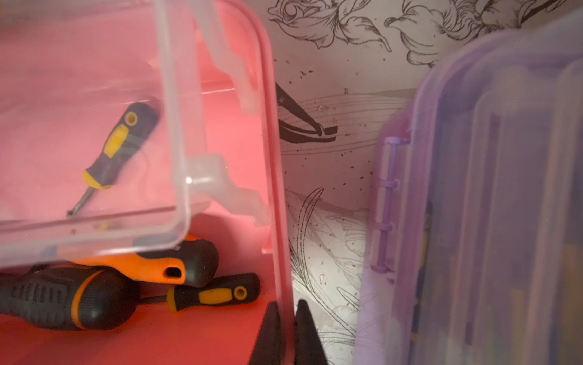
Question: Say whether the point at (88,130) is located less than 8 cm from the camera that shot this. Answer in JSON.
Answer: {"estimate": false}

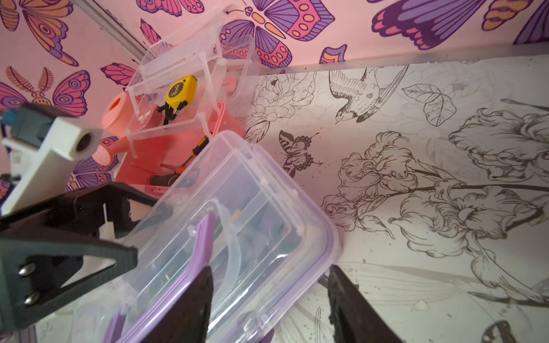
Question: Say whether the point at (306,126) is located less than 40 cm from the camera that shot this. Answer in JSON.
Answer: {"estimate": true}

